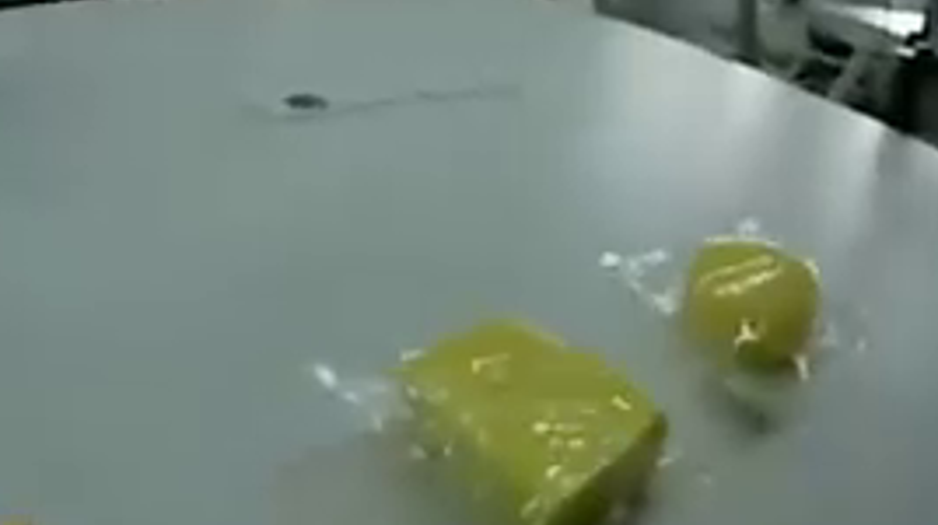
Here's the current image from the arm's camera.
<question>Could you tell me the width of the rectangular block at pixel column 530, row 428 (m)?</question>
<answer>About 0.077 m.</answer>
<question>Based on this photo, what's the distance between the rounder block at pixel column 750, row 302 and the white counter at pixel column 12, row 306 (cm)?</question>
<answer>approx 38.2 cm</answer>
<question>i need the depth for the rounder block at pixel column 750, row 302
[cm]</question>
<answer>Looks like 37.9 cm.</answer>
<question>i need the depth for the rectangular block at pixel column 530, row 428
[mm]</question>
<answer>The depth is 258 mm.</answer>
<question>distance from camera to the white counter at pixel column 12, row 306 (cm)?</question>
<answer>Its depth is about 31.1 cm.</answer>
